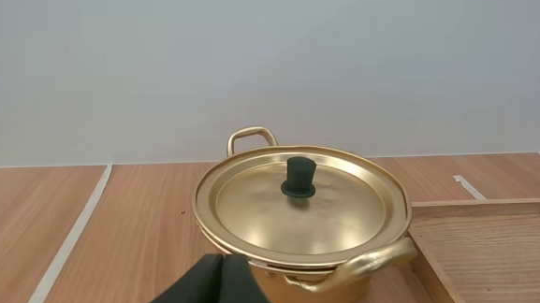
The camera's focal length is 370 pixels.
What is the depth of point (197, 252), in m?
0.34
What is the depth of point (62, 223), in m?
0.38
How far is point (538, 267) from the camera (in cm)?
31.4
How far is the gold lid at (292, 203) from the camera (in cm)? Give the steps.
True span ≈ 16.5 cm
Edge pixels: (203, 178), (402, 235)
Span in the image = √((402 − 203)² + (235 − 178)²) = 207 px
Depth = focal length × true span / span in the image = 370 × 16.5 / 207 = 29.5 cm
